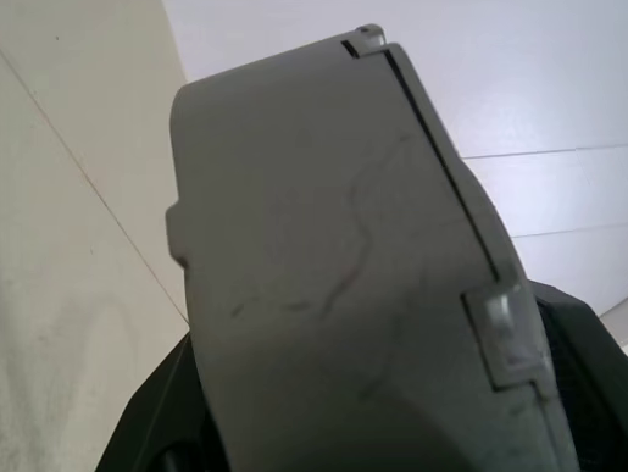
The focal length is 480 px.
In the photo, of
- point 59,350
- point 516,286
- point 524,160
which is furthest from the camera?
point 524,160

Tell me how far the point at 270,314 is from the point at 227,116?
0.034 meters

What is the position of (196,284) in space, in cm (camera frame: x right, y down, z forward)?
(-1.6, 0.7, 6.7)

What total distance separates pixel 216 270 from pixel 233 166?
1.6 cm

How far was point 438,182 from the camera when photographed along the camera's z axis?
66 millimetres

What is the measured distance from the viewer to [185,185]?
74 millimetres

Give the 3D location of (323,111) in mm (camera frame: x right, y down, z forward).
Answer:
(2, -19, 74)

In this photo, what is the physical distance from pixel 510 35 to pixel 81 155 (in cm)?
57.6

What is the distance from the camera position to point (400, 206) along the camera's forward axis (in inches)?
2.57

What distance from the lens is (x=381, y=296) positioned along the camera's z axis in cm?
6.2

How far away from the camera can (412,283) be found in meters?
0.061

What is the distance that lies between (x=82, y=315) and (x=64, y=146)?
0.297 ft

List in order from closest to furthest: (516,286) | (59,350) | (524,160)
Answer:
(516,286)
(59,350)
(524,160)

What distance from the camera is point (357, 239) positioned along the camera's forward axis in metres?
0.064

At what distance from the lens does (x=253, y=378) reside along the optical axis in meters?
0.062

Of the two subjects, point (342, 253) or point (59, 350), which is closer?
point (342, 253)

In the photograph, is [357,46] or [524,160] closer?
[357,46]

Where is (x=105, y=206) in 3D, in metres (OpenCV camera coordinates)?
(-0.129, -0.018, 0.307)

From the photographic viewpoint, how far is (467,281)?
6.1 cm

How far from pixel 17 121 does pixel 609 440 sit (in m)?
0.253

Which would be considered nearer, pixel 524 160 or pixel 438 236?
pixel 438 236

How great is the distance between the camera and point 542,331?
6.0cm
